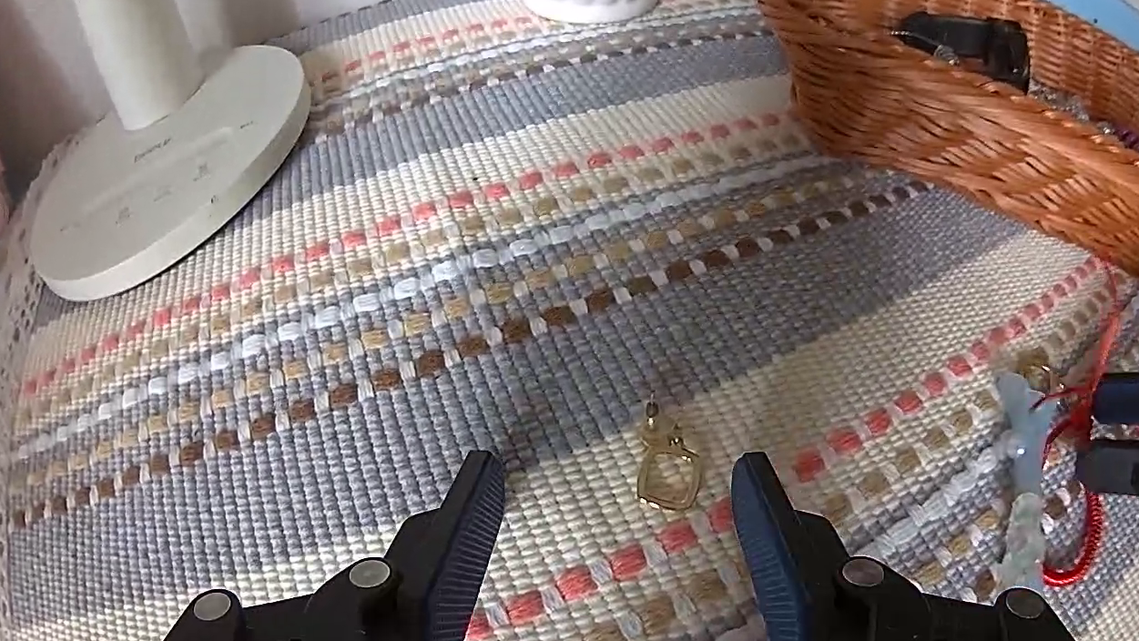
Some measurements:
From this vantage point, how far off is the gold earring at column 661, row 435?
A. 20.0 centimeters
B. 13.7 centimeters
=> B
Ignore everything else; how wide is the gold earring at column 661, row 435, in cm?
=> 1.4 centimeters
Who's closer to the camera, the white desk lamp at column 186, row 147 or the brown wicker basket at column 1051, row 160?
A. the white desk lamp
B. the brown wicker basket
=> B
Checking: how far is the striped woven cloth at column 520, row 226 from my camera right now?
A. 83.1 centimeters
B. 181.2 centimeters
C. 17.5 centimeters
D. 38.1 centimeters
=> C
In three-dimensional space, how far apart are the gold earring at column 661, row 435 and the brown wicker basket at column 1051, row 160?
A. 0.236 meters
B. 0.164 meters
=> B
